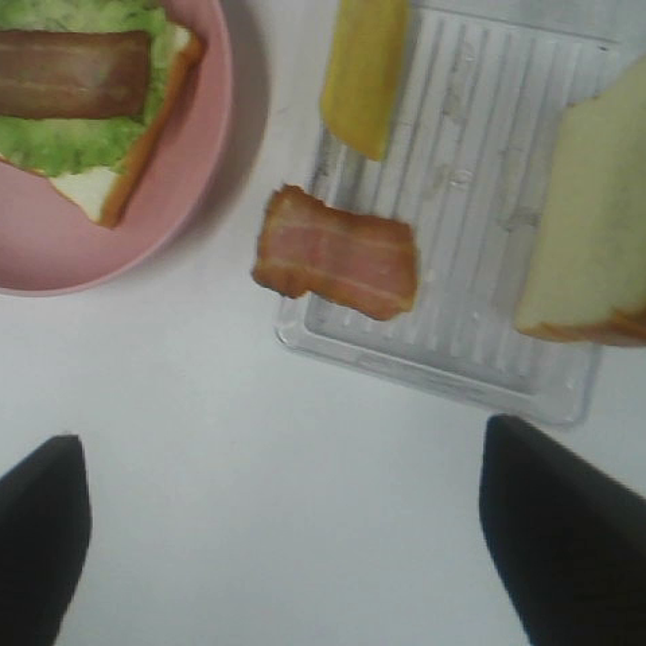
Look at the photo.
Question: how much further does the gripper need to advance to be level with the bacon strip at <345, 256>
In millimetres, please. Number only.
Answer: 205

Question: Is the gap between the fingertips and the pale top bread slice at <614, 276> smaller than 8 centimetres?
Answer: no

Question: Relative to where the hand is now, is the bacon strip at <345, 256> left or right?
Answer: right

